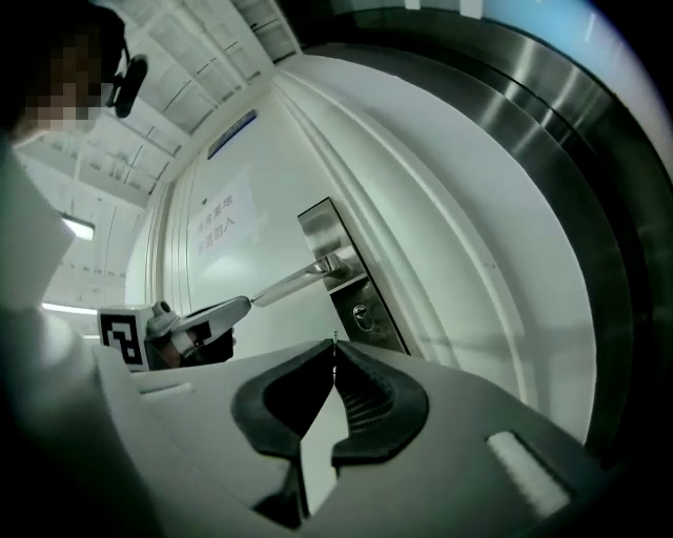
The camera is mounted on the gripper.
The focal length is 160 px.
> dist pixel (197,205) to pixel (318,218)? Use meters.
0.561 m
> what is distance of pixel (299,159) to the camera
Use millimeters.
326 mm
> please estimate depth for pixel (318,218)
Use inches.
10.6 in
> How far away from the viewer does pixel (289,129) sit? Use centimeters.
37.1 cm
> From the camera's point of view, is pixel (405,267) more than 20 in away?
no
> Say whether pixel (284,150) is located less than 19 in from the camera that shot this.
yes
